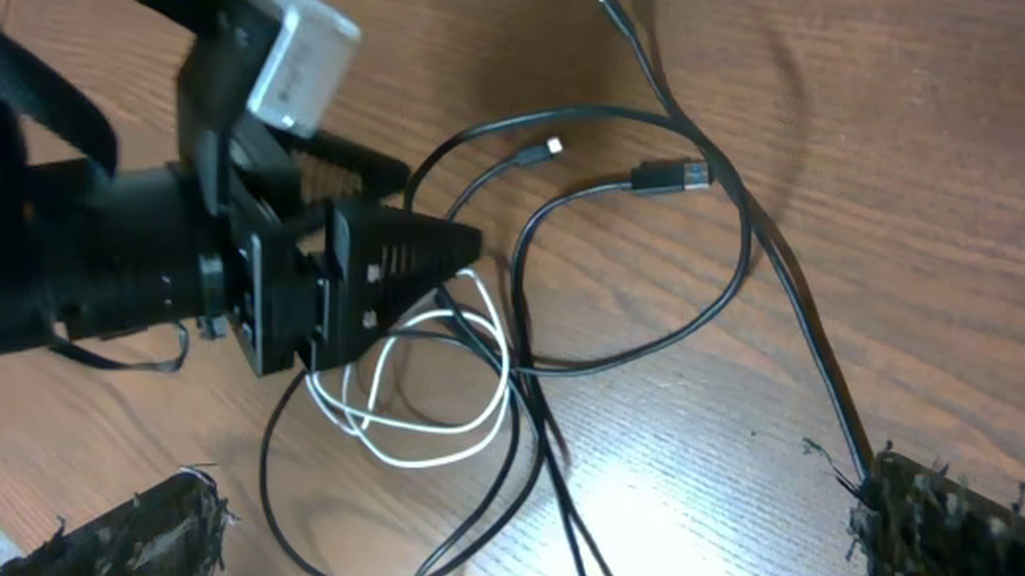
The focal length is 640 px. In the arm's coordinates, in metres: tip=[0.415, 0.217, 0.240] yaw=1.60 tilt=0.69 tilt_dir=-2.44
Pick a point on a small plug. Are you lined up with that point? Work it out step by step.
Small plug: pixel (659, 176)
Where the gripper would land, going straight down: (753, 406)
Error right in the picture ≈ -0.043 m
Error up in the picture ≈ 0.117 m
Picture right, in the arm's axes = (cos(yaw), sin(yaw)) = (cos(1.60), sin(1.60)) = (-0.029, 1.000)
Picture up, in the arm's axes = (-sin(yaw), cos(yaw)) = (-1.000, -0.029)
Move = error right × picture right + error up × picture up = -0.043 × (-0.029, 1.000) + 0.117 × (-1.000, -0.029) = (-0.116, -0.046) m
New position = tip + move = (0.415, 0.217) + (-0.116, -0.046) = (0.299, 0.171) m
Length of the move = √((-0.116)² + (-0.046)²) = 0.125 m
Lined up (within 0.02 m)? 0.125 ≥ 0.02, so no
